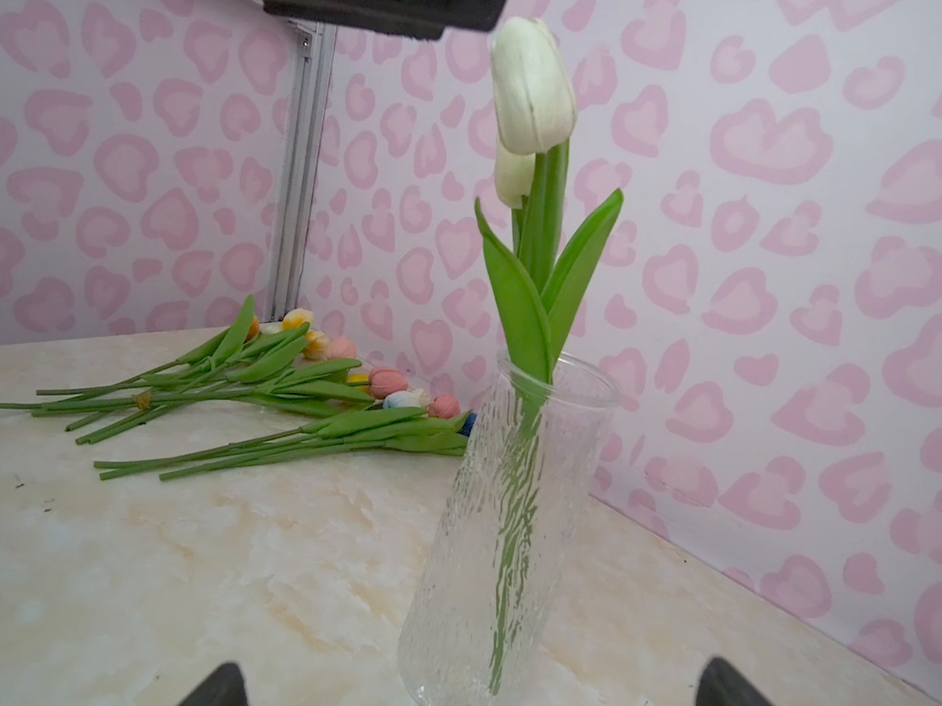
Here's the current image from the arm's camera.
- Verify: width of the white tulip at column 532, row 87 > 0.05 metres? (Y/N)
- N
- Depth reading at the vase? Report lengths in meters.
- ~0.276 metres
